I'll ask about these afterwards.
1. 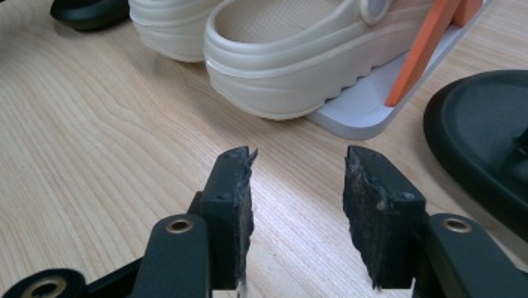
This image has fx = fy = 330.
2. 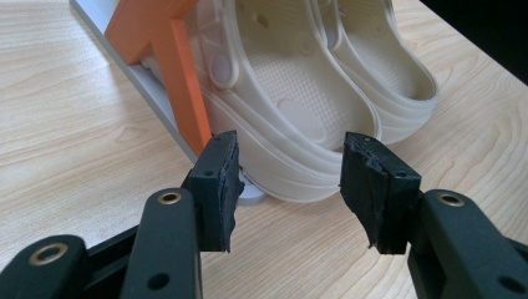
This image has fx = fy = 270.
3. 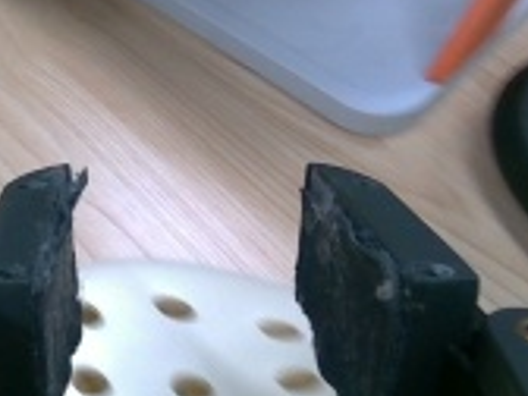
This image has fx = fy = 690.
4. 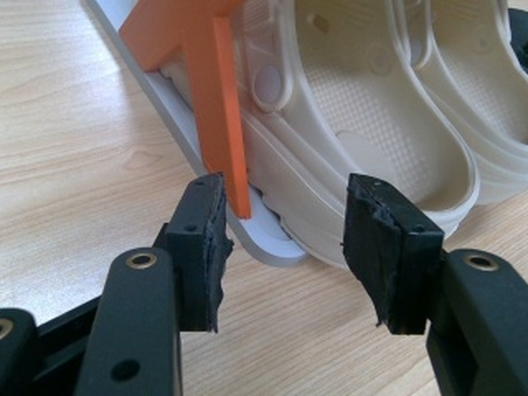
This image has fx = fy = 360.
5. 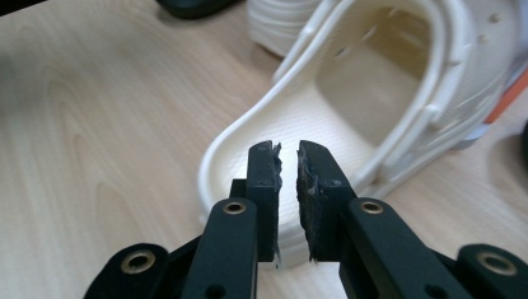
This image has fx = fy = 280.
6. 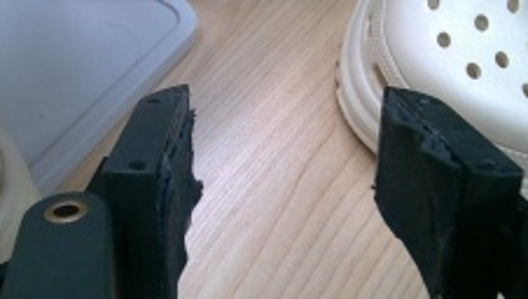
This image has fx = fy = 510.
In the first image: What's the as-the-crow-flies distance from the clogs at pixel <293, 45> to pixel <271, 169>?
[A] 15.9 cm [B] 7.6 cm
B
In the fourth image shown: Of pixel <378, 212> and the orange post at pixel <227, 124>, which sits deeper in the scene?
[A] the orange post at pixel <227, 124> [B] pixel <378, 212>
A
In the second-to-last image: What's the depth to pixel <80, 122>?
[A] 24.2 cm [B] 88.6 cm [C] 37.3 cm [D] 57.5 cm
A
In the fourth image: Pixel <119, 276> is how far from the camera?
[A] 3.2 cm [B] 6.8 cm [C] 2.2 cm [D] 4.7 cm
B
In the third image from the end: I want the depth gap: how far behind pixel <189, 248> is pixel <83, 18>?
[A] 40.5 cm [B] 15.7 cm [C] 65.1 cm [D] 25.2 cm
B
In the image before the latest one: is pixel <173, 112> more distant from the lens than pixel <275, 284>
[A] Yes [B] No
A
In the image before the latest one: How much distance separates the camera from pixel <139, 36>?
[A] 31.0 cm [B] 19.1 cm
A
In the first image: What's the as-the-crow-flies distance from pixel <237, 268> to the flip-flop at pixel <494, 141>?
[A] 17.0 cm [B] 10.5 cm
A
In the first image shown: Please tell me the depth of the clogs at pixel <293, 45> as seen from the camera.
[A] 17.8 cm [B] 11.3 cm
A
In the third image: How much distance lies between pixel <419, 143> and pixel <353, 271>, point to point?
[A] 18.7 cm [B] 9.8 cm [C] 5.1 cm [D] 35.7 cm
A
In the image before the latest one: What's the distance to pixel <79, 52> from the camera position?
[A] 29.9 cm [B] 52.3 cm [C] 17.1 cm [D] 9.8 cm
A
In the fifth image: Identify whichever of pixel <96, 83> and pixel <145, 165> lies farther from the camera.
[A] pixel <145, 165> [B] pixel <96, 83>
B
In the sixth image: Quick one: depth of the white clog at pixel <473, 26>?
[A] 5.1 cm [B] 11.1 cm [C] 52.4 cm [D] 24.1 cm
D
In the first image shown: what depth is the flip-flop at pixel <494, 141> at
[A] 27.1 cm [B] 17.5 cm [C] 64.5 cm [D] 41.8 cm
B
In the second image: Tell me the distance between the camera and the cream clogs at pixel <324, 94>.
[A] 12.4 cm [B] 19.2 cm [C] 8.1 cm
B
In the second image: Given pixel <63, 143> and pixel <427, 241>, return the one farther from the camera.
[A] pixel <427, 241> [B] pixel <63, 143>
B
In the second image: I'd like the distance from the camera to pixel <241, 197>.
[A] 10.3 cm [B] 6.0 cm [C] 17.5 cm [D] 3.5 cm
C
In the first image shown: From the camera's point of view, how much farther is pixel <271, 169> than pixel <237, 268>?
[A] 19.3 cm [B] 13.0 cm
B
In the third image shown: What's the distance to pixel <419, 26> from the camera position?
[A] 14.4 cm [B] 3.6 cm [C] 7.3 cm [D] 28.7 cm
D
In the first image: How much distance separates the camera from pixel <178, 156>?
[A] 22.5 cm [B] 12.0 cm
A
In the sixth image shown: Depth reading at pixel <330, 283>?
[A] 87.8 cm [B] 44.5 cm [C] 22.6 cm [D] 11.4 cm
C
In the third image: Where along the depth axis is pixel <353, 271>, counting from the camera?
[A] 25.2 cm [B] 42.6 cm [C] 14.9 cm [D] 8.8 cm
D
